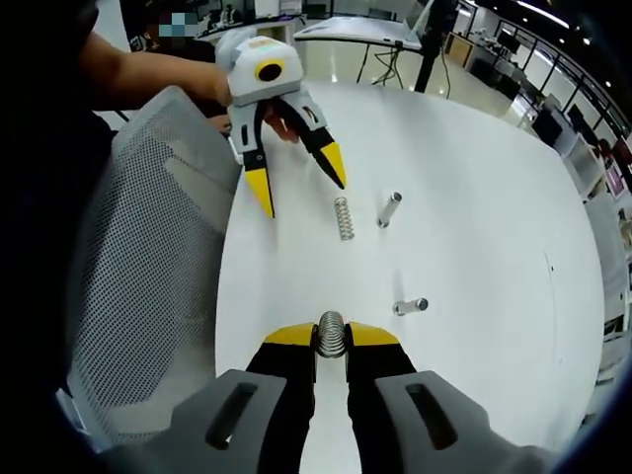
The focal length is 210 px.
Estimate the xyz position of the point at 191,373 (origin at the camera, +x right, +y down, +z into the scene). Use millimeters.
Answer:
(-157, 167, 169)

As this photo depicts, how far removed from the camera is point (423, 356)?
18.6 centimetres

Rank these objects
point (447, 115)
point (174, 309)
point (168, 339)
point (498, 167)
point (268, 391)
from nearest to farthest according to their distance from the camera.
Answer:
point (268, 391) → point (168, 339) → point (174, 309) → point (498, 167) → point (447, 115)

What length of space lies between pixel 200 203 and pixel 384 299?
0.269 m

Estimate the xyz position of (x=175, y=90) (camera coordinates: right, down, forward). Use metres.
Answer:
(-0.188, -0.182, 0.167)

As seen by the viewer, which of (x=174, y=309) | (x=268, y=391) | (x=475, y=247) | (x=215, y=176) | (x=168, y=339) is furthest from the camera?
(x=215, y=176)

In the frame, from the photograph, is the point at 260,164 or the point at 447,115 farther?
the point at 447,115

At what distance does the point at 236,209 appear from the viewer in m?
0.266

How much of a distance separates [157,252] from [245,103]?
189mm

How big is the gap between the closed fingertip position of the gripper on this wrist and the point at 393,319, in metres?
0.114

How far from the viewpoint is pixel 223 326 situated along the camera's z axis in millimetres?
203

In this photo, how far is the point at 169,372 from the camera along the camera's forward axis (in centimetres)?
14.4

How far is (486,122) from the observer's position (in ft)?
1.328

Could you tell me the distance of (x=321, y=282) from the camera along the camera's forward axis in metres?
0.225

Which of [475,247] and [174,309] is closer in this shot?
[174,309]

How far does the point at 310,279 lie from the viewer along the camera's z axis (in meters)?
0.227

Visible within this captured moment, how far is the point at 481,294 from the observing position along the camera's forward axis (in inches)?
8.45

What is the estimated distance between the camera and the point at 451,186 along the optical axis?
28.9cm

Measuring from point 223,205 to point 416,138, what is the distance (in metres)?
0.360

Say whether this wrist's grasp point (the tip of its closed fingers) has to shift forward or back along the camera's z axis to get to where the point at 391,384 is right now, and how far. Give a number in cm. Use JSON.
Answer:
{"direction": "back", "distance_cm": 7.5}

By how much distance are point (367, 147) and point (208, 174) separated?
0.254m

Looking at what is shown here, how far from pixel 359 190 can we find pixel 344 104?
23.2 centimetres

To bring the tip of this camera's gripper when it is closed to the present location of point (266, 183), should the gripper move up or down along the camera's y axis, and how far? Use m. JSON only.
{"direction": "up", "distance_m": 0.109}

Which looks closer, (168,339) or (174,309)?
(168,339)

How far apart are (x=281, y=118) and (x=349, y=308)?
0.233 meters

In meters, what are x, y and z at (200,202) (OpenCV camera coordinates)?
(-0.172, -0.043, 0.255)

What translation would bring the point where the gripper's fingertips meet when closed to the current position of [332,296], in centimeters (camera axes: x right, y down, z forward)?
(0.5, 0.6, 9.3)
